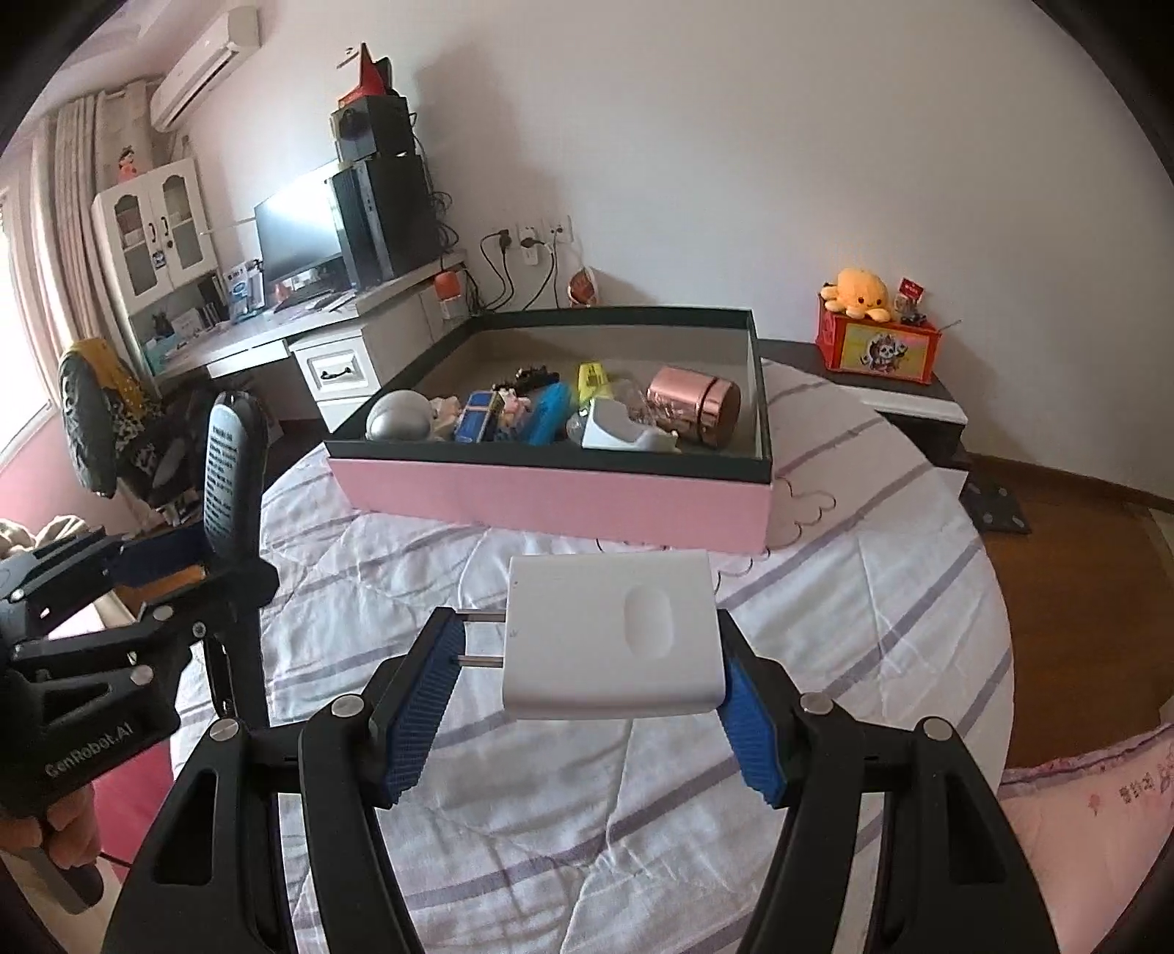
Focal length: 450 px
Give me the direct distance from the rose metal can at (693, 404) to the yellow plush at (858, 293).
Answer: 97.4 cm
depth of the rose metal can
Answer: 26.9 cm
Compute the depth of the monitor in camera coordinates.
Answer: 116.6 cm
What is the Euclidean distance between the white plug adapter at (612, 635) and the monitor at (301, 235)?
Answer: 174.3 cm
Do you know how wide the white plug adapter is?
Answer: 4.6 cm
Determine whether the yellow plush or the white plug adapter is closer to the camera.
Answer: The white plug adapter
